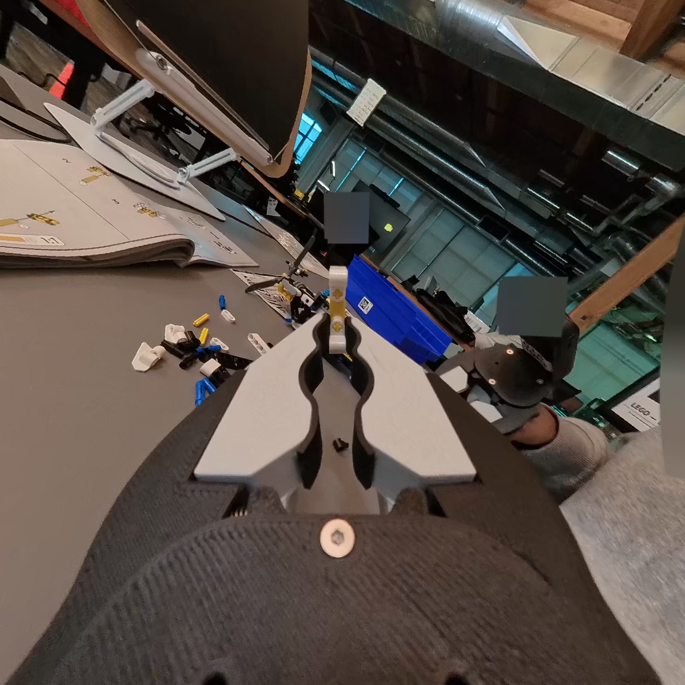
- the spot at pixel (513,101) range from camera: 334.6 cm
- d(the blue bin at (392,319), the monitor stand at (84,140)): 57.1 cm
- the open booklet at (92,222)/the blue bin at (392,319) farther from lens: The blue bin
